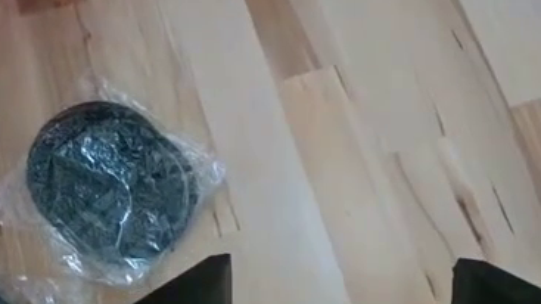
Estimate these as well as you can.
Which way must the camera pan, right or left, for the plastic-wrapped black disc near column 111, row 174 to arrive at the middle of the frame?
A. left B. right
A
Pushing the plastic-wrapped black disc rightward: does that bring it nearer the image centre?
A. no B. yes
B
